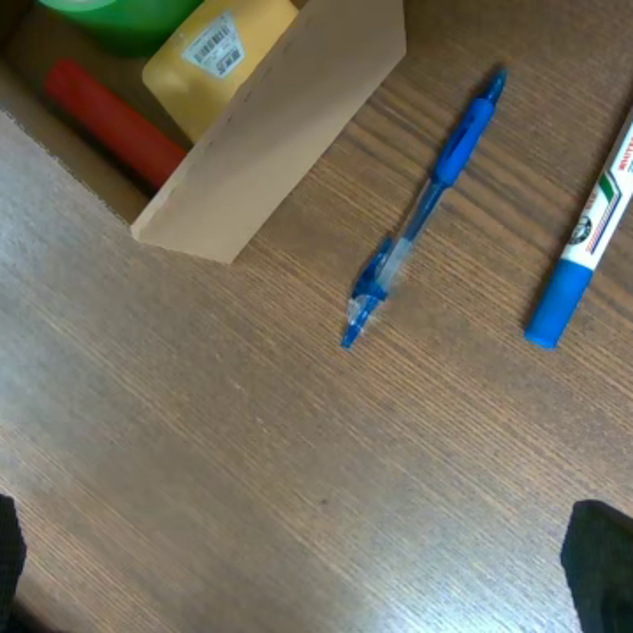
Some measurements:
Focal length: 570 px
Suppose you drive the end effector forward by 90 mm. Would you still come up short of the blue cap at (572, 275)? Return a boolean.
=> True
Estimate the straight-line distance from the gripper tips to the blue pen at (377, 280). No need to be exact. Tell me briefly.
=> About 186 mm from the blue pen at (377, 280).
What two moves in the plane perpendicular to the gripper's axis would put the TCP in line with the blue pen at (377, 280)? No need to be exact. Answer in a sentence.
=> The gripper should go 37 mm right and 26 mm down.
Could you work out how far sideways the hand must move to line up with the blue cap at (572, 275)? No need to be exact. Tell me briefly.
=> Should be 118 mm right.
